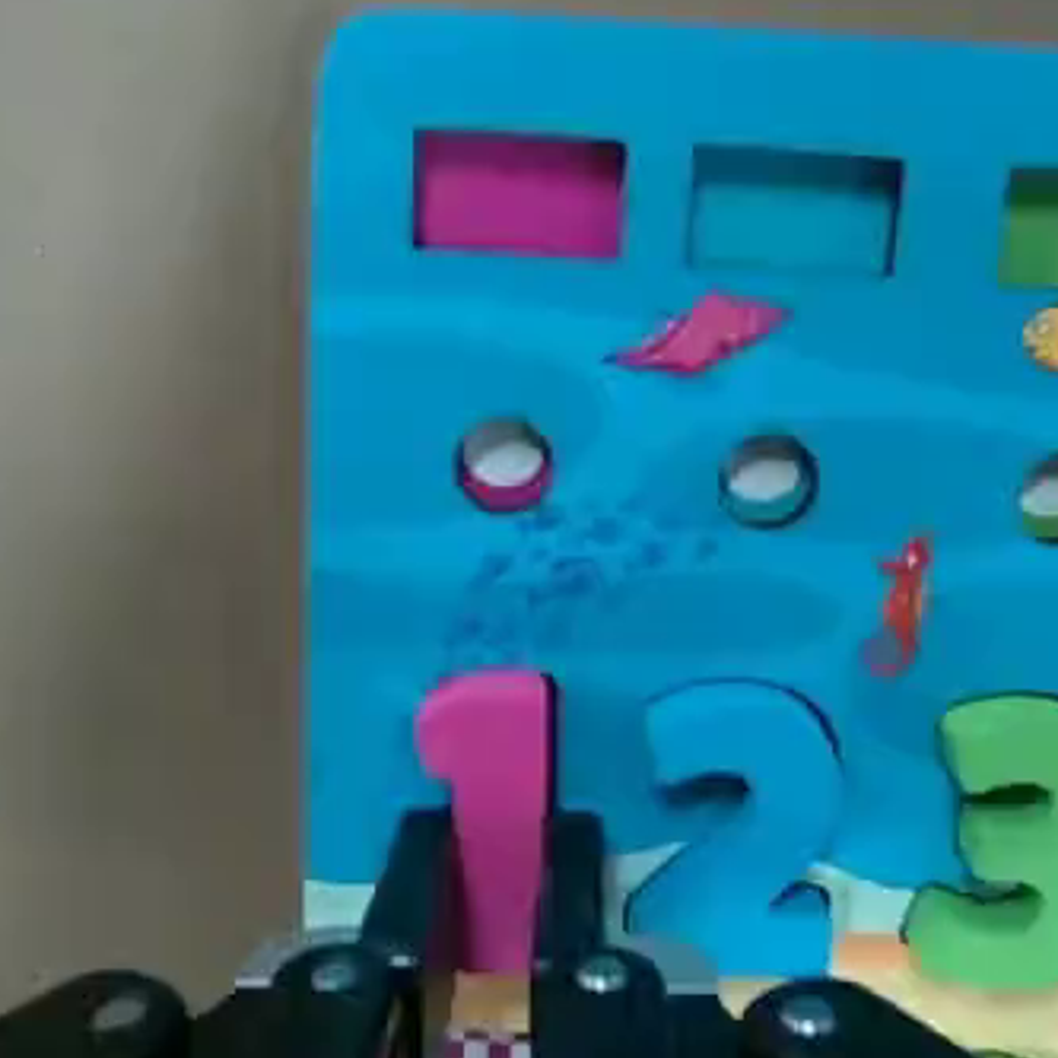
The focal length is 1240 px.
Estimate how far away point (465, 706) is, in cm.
15.0
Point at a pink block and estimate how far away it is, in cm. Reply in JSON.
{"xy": [484, 722], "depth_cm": 15.0}
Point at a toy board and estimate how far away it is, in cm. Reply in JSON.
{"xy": [980, 490], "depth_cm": 15.0}
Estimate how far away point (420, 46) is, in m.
0.140
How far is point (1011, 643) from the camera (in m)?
0.154
